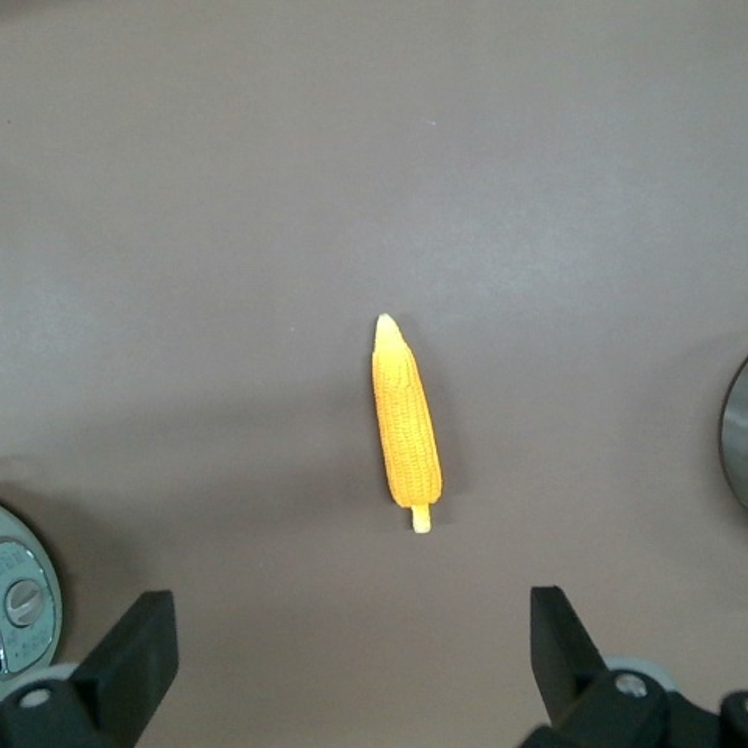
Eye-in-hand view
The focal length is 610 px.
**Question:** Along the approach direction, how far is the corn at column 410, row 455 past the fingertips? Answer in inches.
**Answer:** approx. 15 inches

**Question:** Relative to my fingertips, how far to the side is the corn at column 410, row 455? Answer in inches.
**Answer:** right: 1 inch

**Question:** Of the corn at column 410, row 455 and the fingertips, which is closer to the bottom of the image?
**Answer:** the fingertips

